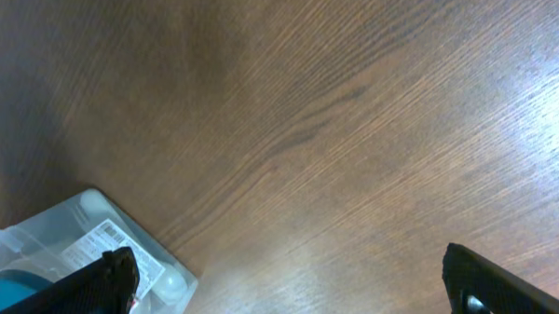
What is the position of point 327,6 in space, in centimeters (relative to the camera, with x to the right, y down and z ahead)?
(3.4, -10.5, 20.8)

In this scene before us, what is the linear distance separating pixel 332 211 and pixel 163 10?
0.721 ft

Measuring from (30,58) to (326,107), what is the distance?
29.6cm

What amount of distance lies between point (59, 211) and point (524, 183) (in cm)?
40.8

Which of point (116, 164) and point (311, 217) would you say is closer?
point (311, 217)

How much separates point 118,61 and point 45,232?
16.8 centimetres

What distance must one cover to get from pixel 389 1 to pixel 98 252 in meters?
0.327

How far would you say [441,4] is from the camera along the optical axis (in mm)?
190

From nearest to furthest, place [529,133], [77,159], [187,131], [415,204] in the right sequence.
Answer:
[529,133]
[415,204]
[187,131]
[77,159]

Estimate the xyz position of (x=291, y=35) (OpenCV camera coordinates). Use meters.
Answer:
(0.009, -0.090, 0.222)

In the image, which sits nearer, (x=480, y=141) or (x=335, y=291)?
(x=480, y=141)

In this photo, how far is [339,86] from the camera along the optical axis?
227mm

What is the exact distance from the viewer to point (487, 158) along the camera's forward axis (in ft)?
0.716

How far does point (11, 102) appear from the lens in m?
0.327

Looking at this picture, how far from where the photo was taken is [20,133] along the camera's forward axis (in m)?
0.343

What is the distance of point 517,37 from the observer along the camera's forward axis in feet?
0.610

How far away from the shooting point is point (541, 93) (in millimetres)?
194

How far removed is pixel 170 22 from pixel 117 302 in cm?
22.2

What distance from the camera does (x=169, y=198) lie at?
0.317 meters

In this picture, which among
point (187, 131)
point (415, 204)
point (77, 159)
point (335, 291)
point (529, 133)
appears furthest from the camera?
point (77, 159)

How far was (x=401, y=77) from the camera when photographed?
213mm

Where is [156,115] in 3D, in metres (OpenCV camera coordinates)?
(-0.114, -0.039, 0.282)

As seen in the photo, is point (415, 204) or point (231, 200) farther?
point (231, 200)
